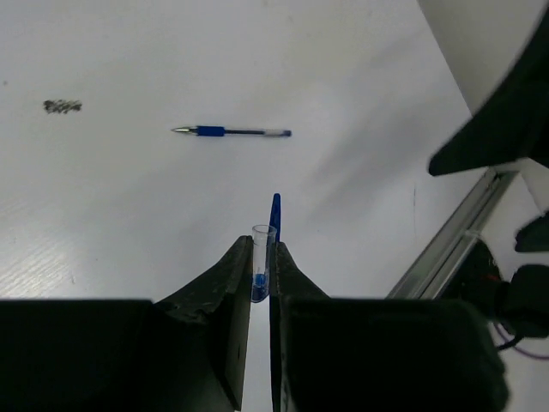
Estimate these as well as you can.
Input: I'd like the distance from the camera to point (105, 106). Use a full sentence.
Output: The picture puts point (105, 106) at a depth of 0.308 m.
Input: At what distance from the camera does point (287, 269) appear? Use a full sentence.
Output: Relative to the camera, point (287, 269) sits at a depth of 0.105 m.
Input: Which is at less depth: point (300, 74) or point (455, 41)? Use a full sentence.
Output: In the comparison between point (300, 74) and point (455, 41), the closer to the camera is point (300, 74).
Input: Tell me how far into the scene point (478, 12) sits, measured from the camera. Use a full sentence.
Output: Relative to the camera, point (478, 12) sits at a depth of 0.548 m.
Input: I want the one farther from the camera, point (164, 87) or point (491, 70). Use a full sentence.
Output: From the camera's viewpoint, the farther of point (164, 87) and point (491, 70) is point (491, 70).
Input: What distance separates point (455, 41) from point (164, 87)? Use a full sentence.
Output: From point (455, 41) to point (164, 87) it is 0.536 m.
